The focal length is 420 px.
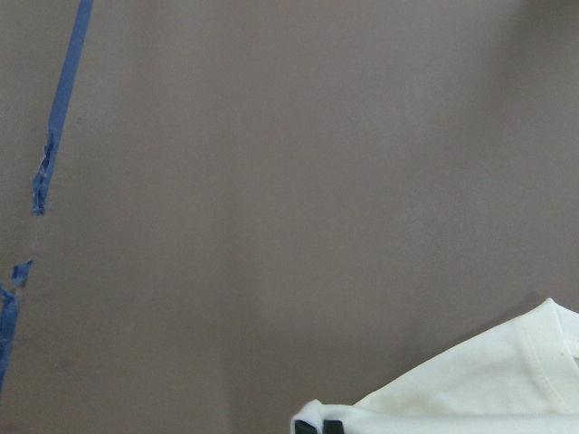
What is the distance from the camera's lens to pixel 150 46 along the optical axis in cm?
29.4

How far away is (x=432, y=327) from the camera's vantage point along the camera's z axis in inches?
9.44

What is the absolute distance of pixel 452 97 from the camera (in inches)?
11.69

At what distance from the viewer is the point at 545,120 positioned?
0.967ft

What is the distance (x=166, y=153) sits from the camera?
0.267 m

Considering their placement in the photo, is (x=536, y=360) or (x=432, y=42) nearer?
(x=536, y=360)

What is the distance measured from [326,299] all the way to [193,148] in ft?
0.415

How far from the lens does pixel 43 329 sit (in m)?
0.226

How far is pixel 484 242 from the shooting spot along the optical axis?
260 millimetres

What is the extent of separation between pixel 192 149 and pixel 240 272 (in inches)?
3.41

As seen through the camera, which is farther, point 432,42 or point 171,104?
point 432,42

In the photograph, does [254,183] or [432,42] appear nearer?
[254,183]

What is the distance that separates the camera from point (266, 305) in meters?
0.238

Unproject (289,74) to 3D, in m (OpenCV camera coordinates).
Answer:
(-0.001, -0.101, 0.294)

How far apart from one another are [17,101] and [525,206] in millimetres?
336

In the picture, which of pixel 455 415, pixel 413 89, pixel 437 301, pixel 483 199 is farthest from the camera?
pixel 413 89

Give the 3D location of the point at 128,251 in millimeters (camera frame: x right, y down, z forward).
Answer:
(-94, 19, 244)

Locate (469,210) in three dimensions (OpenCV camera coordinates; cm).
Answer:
(11.4, -0.6, 26.7)

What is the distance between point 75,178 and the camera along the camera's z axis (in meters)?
0.257

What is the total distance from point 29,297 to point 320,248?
6.51 inches

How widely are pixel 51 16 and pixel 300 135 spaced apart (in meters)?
0.199

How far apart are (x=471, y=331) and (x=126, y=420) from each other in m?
0.193

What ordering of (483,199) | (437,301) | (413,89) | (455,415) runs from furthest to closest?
(413,89), (483,199), (437,301), (455,415)
